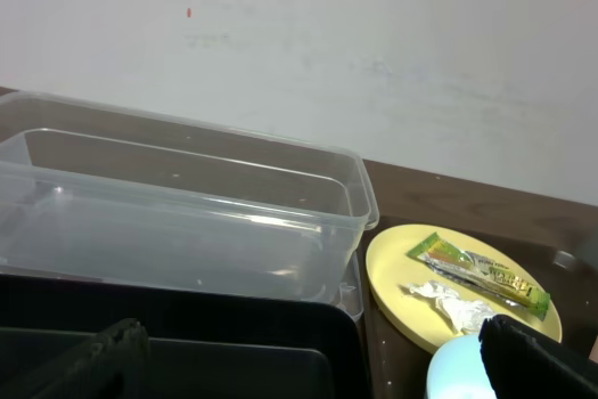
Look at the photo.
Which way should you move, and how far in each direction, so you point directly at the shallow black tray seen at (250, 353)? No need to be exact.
45 mm to the left and 144 mm down, then it's aligned.
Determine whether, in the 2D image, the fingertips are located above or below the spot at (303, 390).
In the 2D image, the fingertips are above the spot at (303, 390).
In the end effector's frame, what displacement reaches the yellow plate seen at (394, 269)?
The TCP reaches the yellow plate seen at (394, 269) after a tool-frame translation of 84 mm to the right, 153 mm down and 242 mm forward.
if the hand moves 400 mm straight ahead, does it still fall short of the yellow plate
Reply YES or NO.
NO
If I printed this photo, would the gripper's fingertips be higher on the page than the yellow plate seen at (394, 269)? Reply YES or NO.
NO.
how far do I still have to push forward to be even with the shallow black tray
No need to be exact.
It's 125 mm.
